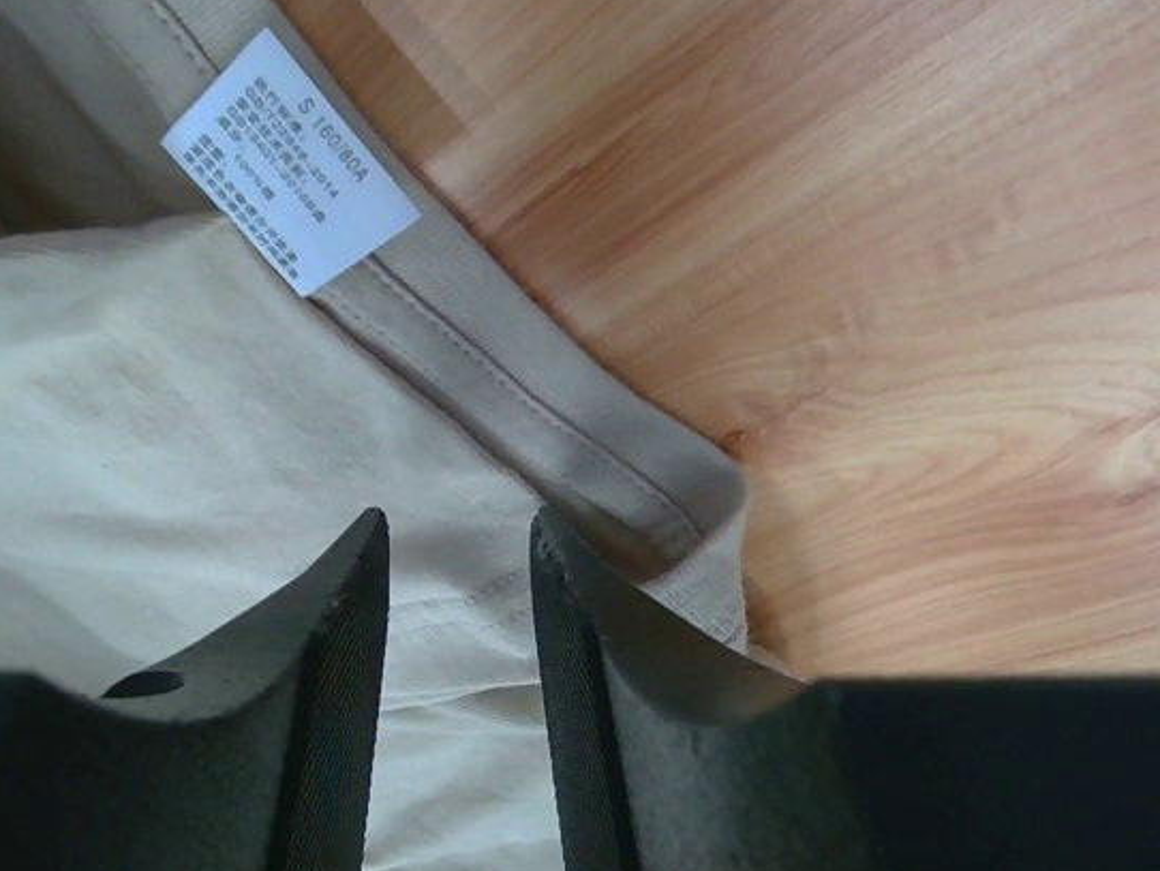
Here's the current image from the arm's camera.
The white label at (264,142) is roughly 0.030 metres across.
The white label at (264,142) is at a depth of 0.115 metres.
